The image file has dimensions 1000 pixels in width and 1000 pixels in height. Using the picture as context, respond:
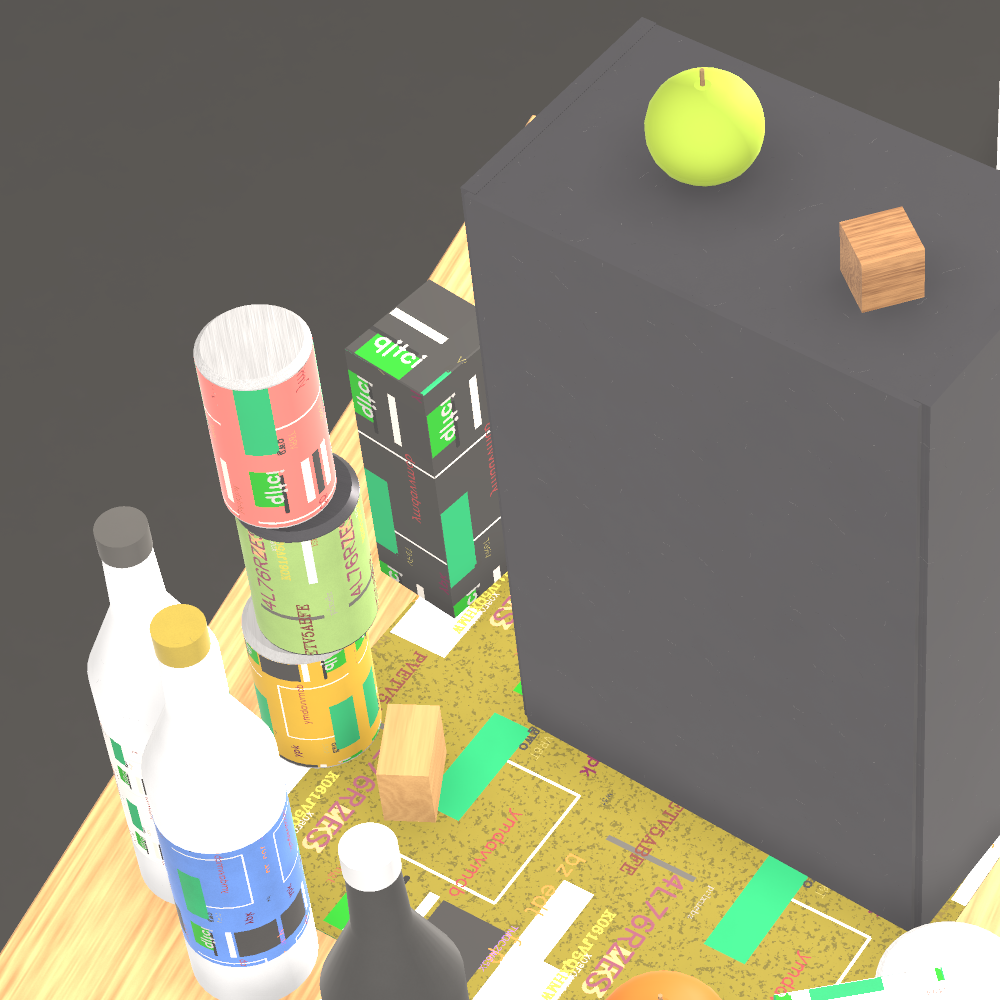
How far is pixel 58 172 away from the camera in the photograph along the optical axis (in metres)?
3.84

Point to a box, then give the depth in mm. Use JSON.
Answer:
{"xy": [429, 448], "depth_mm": 2064}

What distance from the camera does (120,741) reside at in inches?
76.39

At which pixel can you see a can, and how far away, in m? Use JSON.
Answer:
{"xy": [314, 574], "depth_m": 1.970}

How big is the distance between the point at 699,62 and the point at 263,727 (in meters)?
0.43

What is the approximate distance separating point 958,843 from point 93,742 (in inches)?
57.65

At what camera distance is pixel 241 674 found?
7.112 ft

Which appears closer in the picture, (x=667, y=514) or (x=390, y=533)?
(x=667, y=514)

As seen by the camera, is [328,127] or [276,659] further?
[328,127]

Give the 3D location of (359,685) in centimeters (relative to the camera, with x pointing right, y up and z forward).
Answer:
(-8.5, -11.2, 207.1)

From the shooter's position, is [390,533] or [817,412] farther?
[390,533]

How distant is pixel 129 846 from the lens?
6.836ft

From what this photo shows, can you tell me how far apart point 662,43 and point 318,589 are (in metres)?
0.38

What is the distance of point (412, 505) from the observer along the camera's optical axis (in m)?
2.13

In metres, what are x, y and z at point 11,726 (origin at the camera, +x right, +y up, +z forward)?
(-0.473, -0.219, 3.309)

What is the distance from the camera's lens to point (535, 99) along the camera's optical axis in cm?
385.9

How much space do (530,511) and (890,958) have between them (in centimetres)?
32.6

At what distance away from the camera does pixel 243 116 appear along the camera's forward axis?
3880mm

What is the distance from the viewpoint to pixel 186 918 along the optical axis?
1.95 meters
